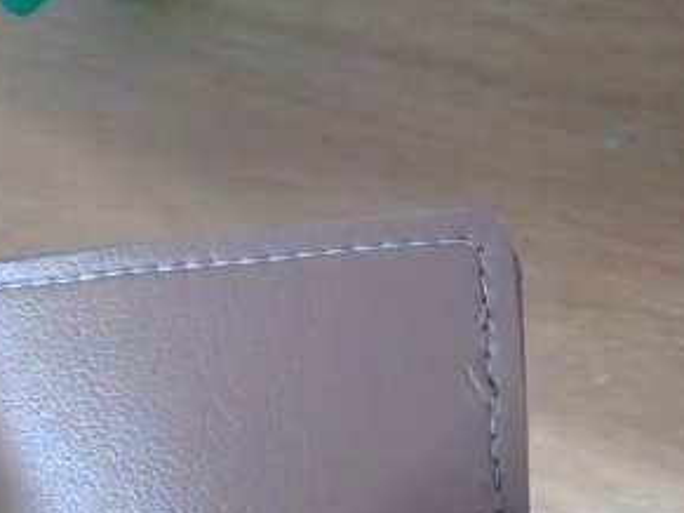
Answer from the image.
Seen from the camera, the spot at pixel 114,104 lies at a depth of 359 mm.
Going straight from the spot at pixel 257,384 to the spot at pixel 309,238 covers 16 mm.
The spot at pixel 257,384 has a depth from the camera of 94 mm.
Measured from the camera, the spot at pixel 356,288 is 92 mm away.
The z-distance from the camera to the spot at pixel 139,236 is 346 mm.
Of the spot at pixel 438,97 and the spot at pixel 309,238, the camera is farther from the spot at pixel 438,97.
